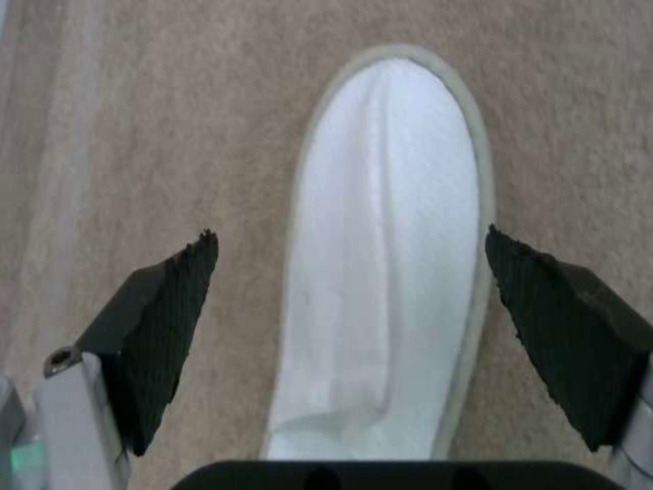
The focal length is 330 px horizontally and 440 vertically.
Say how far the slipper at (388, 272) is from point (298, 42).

about 149mm

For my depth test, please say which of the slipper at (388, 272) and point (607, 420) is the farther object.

the slipper at (388, 272)

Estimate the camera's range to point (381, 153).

about 154mm

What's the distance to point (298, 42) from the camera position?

about 231mm

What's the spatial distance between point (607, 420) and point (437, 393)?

about 77mm

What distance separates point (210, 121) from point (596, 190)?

about 249mm

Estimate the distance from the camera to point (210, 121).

about 264mm

